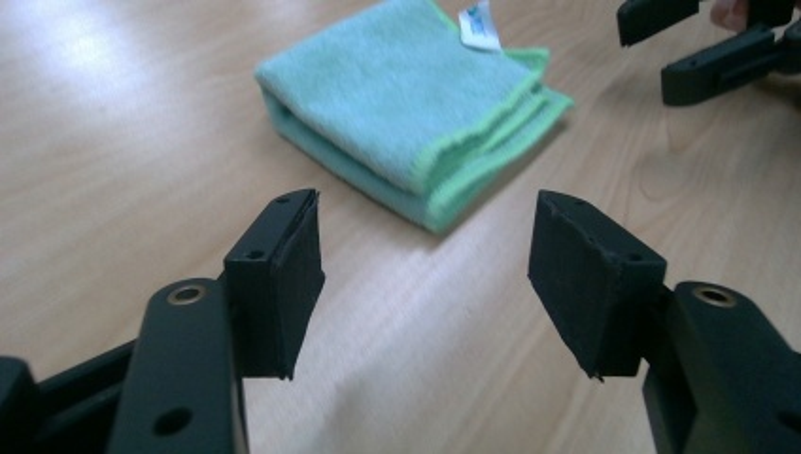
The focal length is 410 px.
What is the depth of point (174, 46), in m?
0.258
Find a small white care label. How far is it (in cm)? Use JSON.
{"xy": [478, 33], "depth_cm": 23.8}
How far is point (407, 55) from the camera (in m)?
0.217
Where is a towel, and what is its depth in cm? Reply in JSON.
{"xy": [416, 110], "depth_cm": 19.2}
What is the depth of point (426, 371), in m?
0.142
